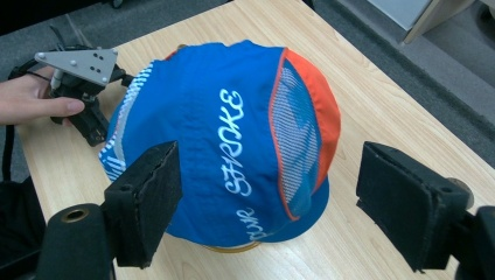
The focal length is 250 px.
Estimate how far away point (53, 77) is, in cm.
31.3
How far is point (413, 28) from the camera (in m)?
1.28
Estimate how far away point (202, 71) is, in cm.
13.8
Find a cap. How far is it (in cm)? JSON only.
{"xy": [234, 140], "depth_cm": 13.3}
